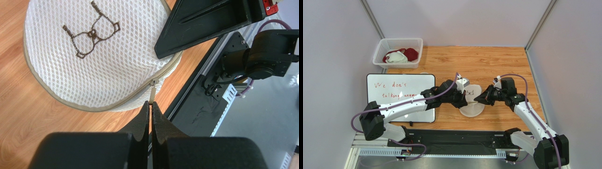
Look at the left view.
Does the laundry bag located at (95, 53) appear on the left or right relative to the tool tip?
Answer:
Left.
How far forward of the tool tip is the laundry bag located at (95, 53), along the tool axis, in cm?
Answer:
The laundry bag located at (95, 53) is 4.8 cm ahead.
